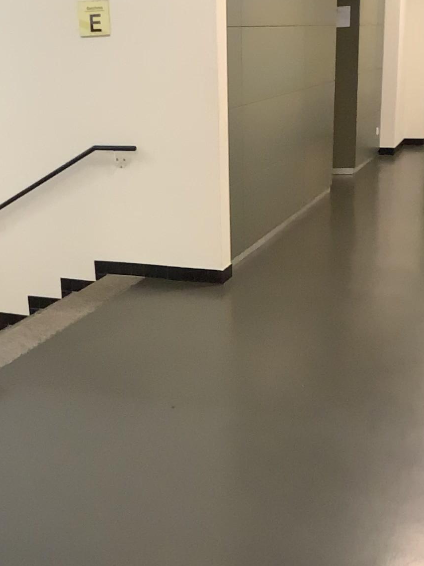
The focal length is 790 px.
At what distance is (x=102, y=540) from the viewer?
8.23ft

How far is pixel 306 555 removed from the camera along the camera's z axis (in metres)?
2.43

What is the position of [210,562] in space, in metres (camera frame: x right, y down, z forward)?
(-0.01, 0.85, 2.40)

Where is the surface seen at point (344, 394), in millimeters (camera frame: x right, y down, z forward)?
(582, 494, 3555)

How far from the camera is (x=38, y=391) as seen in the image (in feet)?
12.0

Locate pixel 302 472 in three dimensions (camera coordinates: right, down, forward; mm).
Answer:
(329, 688, 2902)

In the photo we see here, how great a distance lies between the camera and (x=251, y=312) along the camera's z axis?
4.66 meters

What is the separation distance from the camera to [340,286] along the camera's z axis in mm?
5053

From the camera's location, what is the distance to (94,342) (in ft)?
14.0

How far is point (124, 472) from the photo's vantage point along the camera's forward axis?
9.55 feet

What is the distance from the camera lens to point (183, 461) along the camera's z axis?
9.81ft

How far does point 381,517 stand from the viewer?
2617 millimetres
